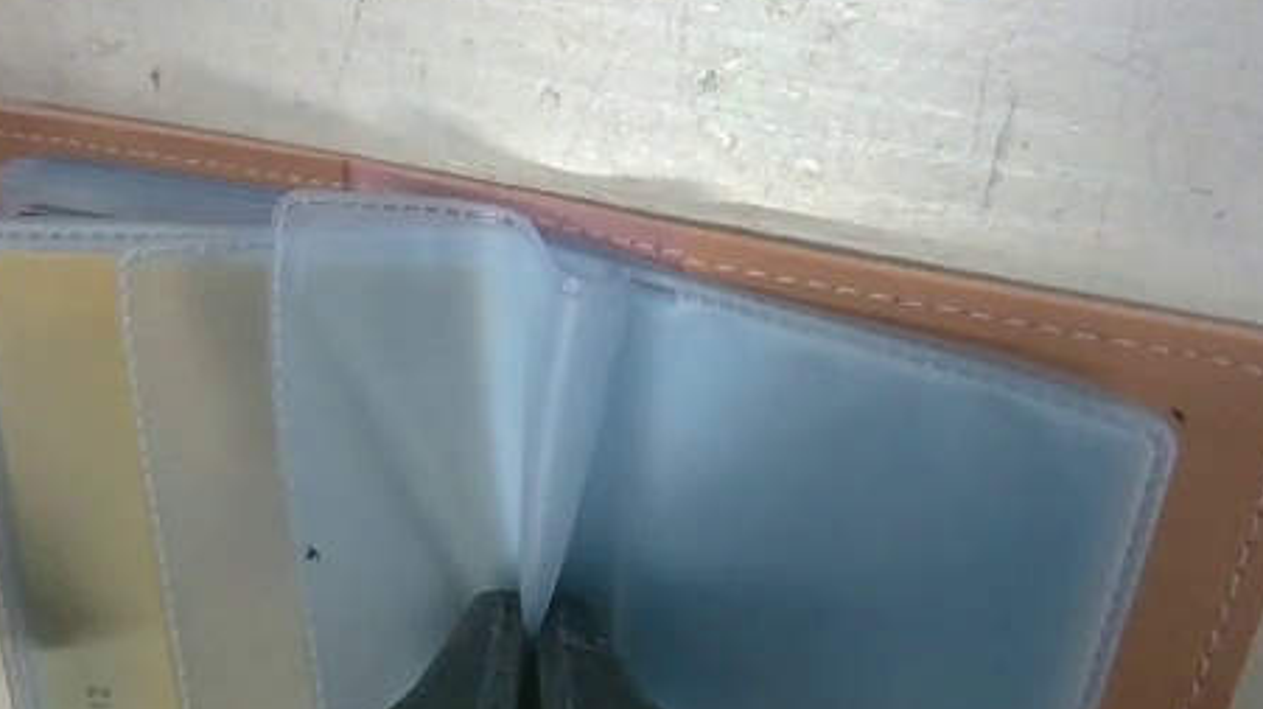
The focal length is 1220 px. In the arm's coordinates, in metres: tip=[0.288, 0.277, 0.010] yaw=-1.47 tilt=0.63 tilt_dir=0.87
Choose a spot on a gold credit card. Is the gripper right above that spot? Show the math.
Gold credit card: at (77, 475)
Going straight down, the gripper lands at: (544, 604)
Gap right in the image ≈ -0.045 m
Gap up in the image ≈ 0.021 m
Image right, in the arm's axes = (cos(yaw), sin(yaw)) = (cos(-1.47), sin(-1.47)) = (0.101, -0.995)
Image up, in the arm's axes = (-sin(yaw), cos(yaw)) = (0.995, 0.101)
Move = gap right × image right + gap up × image up = -0.045 × (0.101, -0.995) + 0.021 × (0.995, 0.101) = (0.016, 0.047) m
Goal = tip + move = (0.288, 0.277) + (0.016, 0.047) = (0.304, 0.324) m
Distance to move = √(0.016² + 0.047²) = 0.050 m
Lined up (within 0.02 m)? 0.050 ≥ 0.02, so no
